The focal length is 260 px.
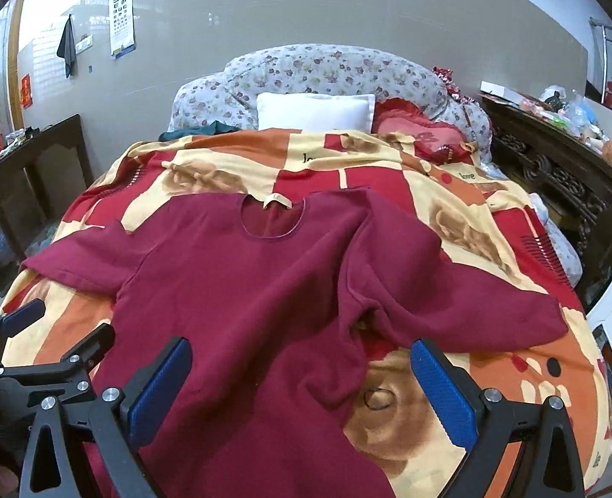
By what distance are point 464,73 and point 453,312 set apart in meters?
1.37

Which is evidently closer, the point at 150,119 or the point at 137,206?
the point at 137,206

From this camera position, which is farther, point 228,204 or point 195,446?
point 228,204

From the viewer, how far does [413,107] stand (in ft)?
2.71

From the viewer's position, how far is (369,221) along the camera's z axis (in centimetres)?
31.7

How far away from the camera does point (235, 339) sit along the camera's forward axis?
0.20m

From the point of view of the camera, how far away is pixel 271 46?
3.088 ft

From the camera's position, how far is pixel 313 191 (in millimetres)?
476

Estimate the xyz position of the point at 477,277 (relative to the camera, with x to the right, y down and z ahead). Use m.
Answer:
(0.219, 0.034, 0.281)

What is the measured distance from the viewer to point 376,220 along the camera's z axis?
0.966ft

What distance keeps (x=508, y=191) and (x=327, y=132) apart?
0.49 meters

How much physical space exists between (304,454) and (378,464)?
2.56 inches

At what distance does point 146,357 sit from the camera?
0.22 m

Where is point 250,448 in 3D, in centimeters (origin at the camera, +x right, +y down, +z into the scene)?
(-4.3, 15.5, 15.8)

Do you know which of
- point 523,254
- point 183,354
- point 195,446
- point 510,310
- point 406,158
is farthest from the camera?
point 406,158

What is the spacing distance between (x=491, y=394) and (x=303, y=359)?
0.578 feet

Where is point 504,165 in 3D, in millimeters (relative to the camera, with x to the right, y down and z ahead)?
(954, -413, 950)

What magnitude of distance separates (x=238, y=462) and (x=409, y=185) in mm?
500

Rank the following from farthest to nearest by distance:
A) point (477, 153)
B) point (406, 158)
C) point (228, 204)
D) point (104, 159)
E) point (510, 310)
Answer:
point (104, 159) → point (477, 153) → point (406, 158) → point (228, 204) → point (510, 310)

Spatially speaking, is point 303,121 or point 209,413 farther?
point 303,121

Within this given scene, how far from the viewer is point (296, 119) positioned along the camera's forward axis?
784 millimetres

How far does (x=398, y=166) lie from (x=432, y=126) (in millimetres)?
482

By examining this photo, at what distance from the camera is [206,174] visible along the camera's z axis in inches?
18.08
